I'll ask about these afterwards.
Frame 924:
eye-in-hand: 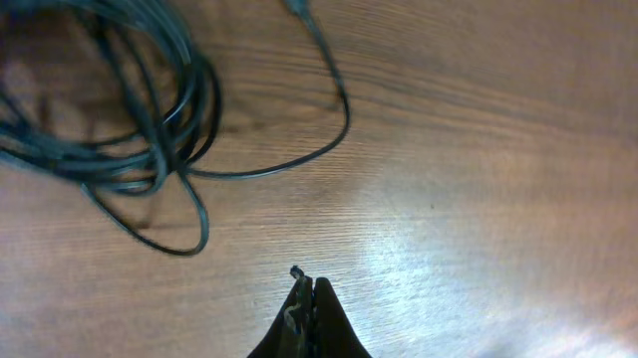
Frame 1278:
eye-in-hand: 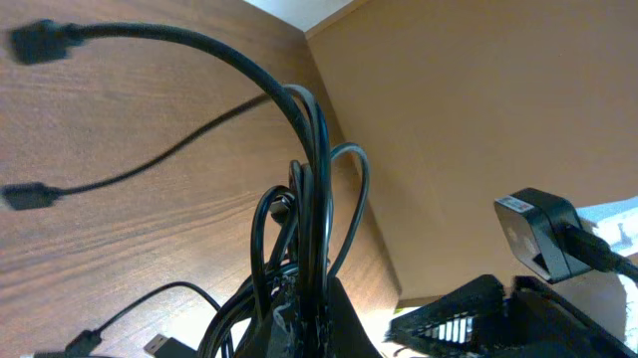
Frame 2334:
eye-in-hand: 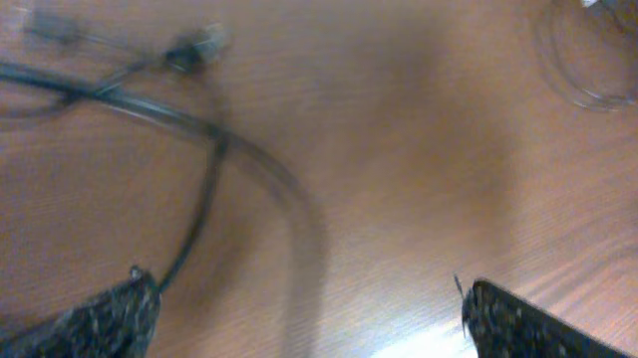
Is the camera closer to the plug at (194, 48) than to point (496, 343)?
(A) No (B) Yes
A
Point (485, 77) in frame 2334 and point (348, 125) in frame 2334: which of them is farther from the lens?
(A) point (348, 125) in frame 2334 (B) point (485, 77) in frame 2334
B
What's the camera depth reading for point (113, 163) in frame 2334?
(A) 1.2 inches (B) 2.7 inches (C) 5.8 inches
C
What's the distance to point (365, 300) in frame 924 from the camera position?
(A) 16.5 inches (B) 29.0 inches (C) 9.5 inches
C
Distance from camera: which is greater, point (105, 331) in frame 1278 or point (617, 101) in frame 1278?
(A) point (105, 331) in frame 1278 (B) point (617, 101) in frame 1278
B
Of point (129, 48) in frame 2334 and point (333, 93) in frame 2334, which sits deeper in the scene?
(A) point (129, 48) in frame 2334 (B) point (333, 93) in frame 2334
B
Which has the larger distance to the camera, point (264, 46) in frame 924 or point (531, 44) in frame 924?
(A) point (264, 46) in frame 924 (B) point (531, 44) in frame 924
B
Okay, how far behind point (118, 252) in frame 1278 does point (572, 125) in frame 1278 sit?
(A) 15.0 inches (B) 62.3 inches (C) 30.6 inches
A
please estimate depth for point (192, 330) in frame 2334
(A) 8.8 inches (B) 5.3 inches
B
